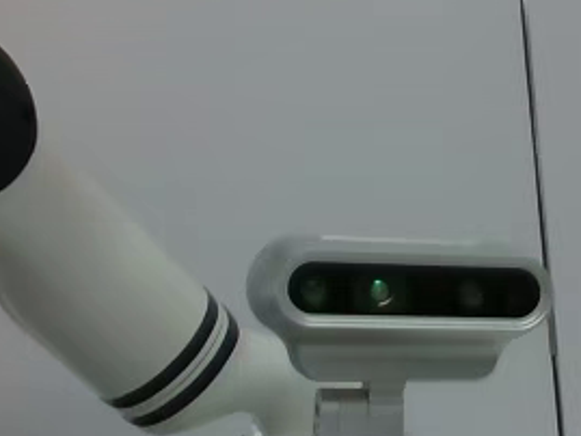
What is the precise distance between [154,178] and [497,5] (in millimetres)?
241

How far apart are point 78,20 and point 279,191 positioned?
16.0cm

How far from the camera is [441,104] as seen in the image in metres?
0.827

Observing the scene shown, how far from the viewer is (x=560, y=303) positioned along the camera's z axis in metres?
0.817

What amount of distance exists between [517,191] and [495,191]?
0.045 feet

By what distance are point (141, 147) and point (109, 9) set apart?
87 mm

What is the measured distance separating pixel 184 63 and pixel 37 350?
20.1 cm

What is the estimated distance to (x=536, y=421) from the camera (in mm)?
814

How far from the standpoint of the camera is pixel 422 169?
82.6cm

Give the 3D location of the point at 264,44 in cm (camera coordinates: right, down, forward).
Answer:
(-1.5, -10.8, 83.9)

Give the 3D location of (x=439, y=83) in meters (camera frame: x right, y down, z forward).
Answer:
(0.094, -0.085, 0.827)

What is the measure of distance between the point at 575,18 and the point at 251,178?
22.7 centimetres

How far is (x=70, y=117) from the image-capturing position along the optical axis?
84.7 centimetres

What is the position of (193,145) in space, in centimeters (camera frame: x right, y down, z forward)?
(-6.0, -4.5, 84.0)

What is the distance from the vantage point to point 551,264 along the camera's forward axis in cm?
81.8

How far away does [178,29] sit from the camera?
0.844 metres

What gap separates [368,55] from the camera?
2.731 ft

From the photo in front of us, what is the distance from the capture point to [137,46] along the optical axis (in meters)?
0.845
